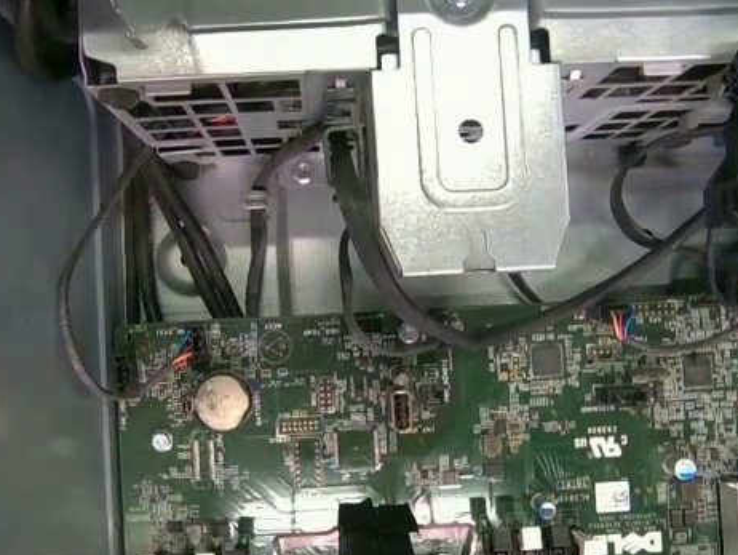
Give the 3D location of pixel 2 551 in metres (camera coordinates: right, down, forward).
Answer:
(-0.092, 0.069, 0.152)

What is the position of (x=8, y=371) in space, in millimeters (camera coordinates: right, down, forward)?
(-95, 25, 161)

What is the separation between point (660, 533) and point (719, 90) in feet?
0.53

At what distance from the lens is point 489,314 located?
0.799ft

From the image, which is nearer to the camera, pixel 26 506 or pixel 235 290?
pixel 26 506

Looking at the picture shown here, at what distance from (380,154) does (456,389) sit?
0.11 m

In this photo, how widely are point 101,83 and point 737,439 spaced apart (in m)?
0.26

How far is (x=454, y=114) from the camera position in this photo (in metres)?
0.16

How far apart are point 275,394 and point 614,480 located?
13.4 centimetres

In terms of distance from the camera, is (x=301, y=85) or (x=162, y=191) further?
(x=162, y=191)

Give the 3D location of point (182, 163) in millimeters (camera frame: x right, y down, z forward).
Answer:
(-74, -45, 247)

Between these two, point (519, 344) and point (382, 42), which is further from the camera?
point (519, 344)

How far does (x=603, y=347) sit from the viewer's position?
246 mm

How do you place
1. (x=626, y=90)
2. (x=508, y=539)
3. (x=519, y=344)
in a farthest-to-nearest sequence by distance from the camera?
(x=519, y=344) > (x=508, y=539) > (x=626, y=90)

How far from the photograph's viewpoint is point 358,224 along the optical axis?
169 mm

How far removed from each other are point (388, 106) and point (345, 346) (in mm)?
106

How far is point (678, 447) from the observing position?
246 mm

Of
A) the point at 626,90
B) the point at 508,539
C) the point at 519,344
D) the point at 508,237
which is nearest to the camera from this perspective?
the point at 508,237

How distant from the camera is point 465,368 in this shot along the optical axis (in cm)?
24.3

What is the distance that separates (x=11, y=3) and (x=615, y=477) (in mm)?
252

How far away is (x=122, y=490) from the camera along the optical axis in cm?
23.2

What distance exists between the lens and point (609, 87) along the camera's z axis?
189mm

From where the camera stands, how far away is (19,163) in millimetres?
174
